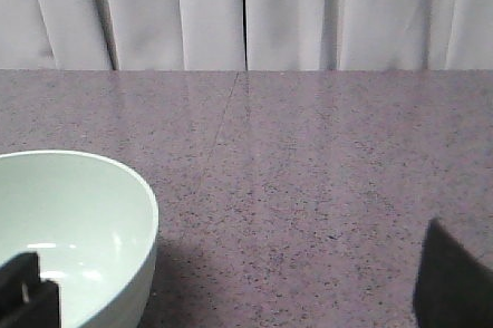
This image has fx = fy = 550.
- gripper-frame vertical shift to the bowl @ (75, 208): Down by 123 mm.
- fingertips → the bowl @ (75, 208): 315 mm.
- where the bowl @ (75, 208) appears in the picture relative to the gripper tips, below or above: Above.
